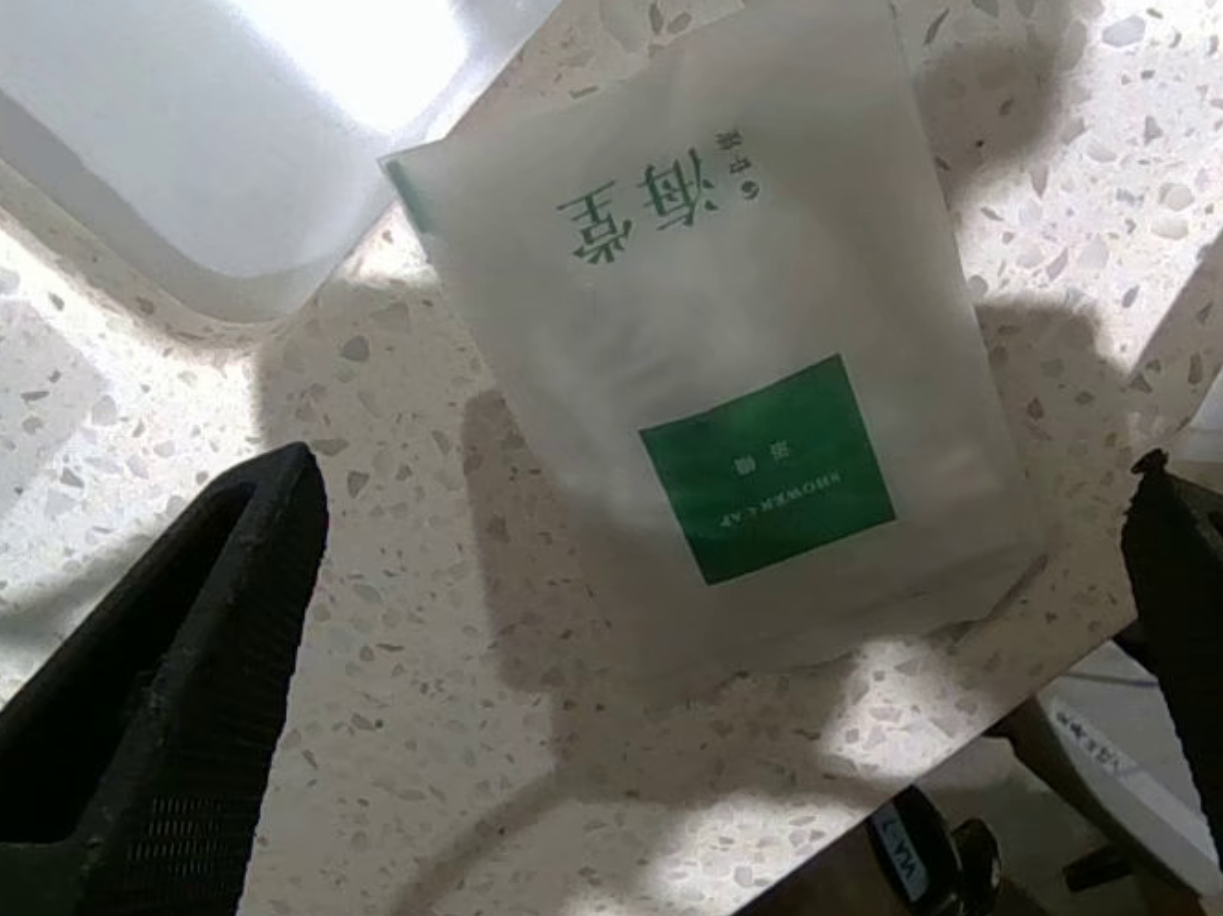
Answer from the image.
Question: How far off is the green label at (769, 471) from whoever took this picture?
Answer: ~6.6 in

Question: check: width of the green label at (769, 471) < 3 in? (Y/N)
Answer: Y

